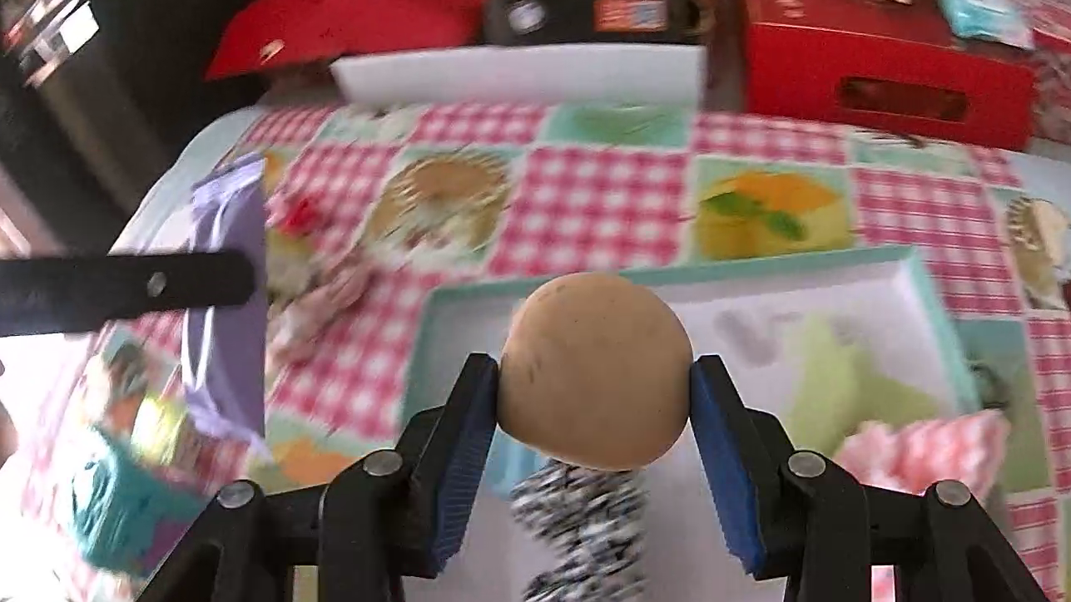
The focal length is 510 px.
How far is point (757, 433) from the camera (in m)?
0.087
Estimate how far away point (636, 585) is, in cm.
16.5
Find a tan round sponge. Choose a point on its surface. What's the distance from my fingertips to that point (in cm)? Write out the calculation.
Where the fingertips would meet: pixel (592, 372), depth ≈ 12.9 cm
Tan round sponge: pixel (595, 360), depth ≈ 11.7 cm
Ahead = object depth - fingertip depth = 11.7 - 12.9 = -1.2 cm
Right of the fingertips ≈ 0.1 cm
Down from the fingertips ≈ -0.7 cm
Straight-line distance = √(ahead² + right² + down²) = √((-1.2)² + 0.1² + (-0.7)²) = 1.4 cm
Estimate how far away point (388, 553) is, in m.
0.059
